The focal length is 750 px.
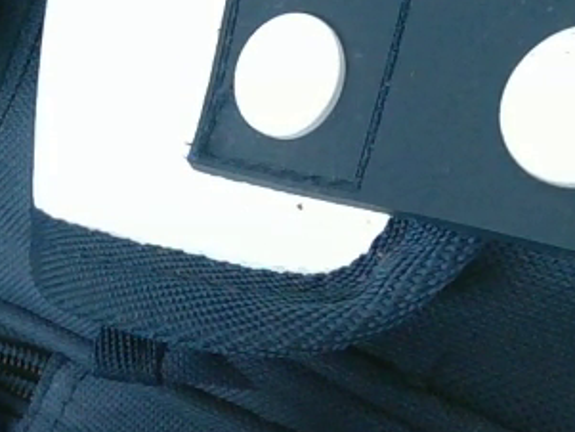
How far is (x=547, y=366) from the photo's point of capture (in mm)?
82

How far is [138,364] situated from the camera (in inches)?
3.95

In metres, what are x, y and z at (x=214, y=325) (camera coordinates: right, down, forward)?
(-0.009, 0.013, 0.088)

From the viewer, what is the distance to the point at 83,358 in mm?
110

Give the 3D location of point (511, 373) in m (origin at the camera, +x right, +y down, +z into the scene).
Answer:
(0.025, 0.018, 0.084)

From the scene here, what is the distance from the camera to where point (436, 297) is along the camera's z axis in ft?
0.282

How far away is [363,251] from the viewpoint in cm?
8.2

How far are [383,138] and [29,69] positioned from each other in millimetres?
66

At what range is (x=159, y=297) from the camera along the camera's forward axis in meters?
0.094

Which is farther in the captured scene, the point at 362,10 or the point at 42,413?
the point at 42,413

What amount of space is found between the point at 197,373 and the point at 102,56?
0.045 m

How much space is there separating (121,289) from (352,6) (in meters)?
0.045

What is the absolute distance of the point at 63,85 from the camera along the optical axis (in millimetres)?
103

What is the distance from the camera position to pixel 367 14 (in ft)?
0.270

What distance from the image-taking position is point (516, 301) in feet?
0.271

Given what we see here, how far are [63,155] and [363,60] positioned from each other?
0.045 metres

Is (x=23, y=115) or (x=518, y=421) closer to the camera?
(x=518, y=421)

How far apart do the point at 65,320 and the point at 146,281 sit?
2.3 centimetres

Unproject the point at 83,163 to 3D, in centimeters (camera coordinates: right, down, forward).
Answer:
(-2.8, -0.7, 10.1)

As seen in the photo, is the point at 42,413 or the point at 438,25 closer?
the point at 438,25
